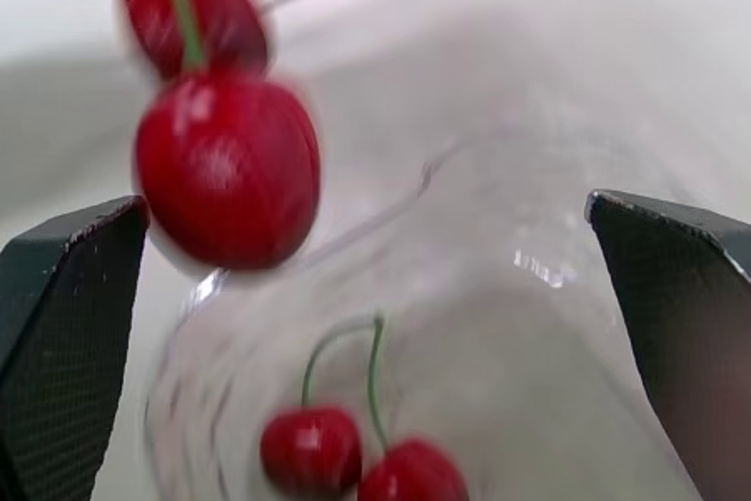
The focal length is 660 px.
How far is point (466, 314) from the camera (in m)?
0.22
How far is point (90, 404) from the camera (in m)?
0.07
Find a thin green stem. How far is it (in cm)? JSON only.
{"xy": [379, 319], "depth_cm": 22.8}
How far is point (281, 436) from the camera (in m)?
0.20
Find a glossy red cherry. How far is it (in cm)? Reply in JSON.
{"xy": [312, 445], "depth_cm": 19.5}
